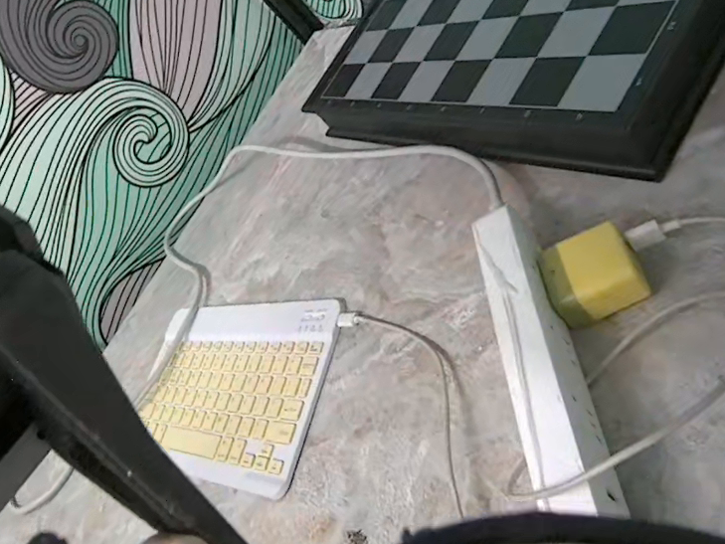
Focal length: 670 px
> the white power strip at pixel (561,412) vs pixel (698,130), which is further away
pixel (698,130)
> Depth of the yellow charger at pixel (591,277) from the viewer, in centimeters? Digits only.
40.2
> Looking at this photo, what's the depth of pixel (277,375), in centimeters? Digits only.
56.0
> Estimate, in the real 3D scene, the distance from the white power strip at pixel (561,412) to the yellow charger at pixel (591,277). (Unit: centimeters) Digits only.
8.4
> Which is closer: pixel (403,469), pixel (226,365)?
pixel (403,469)
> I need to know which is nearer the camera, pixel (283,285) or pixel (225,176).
pixel (283,285)
